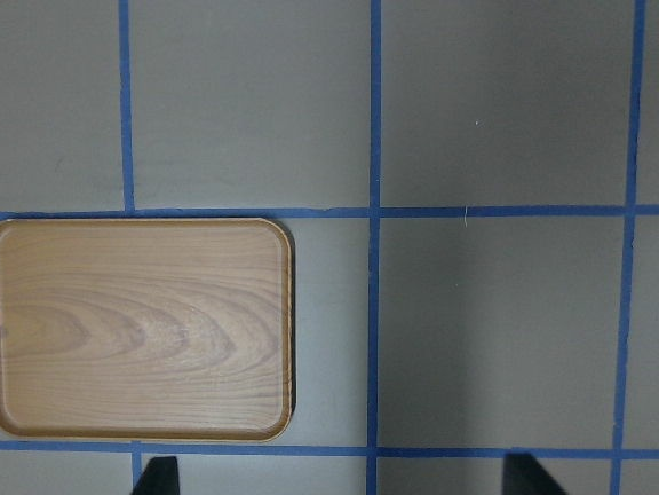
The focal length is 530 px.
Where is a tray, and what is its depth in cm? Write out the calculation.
Pixel: (137, 325)
Edge pixels: (139, 220), (139, 439)
Span in the image = 439 - 220 = 219 px
Actual span ≈ 22.4 cm
Distance from the camera = focal length × actual span / span in the image = 530 × 22.4 / 219 = 54.2 cm
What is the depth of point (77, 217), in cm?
53.0
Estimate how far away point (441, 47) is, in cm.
49.9
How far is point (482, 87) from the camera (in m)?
0.50
